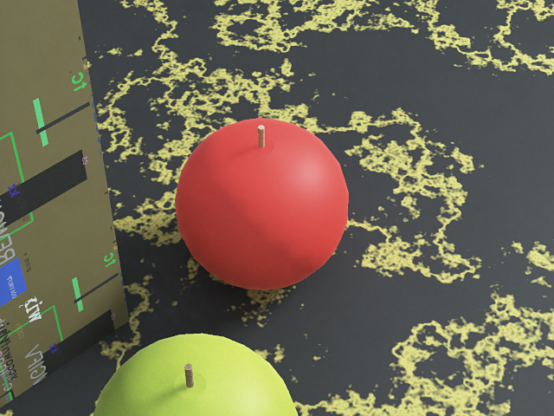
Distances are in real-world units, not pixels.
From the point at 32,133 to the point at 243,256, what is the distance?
0.108m

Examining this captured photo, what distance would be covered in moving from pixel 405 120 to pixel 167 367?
0.229 metres

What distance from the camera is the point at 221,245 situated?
1.381 feet

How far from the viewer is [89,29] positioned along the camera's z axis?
58.5 centimetres

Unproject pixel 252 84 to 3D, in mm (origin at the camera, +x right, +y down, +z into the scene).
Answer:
(-13, -64, 553)

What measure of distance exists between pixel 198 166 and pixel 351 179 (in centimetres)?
10.3

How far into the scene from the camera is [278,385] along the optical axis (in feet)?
1.193

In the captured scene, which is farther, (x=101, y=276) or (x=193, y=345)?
(x=101, y=276)

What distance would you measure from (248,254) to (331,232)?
0.116 feet

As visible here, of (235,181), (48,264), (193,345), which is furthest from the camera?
(235,181)

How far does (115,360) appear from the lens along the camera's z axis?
1.428 feet

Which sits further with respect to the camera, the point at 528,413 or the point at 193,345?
the point at 528,413

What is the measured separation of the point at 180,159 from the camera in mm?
515

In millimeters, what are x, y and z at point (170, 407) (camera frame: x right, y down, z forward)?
(-34, 64, 343)

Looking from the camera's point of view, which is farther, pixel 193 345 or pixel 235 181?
pixel 235 181

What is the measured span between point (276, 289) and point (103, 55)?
7.29 inches

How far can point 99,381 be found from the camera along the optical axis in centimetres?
42.8

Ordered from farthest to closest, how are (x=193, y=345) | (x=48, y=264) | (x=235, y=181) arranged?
(x=235, y=181), (x=48, y=264), (x=193, y=345)

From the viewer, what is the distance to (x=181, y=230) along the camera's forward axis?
44.0 centimetres

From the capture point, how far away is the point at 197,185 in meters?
0.425

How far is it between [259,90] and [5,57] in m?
0.241

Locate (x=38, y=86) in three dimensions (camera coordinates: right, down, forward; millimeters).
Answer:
(-76, -39, 337)

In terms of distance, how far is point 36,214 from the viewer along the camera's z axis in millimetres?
370
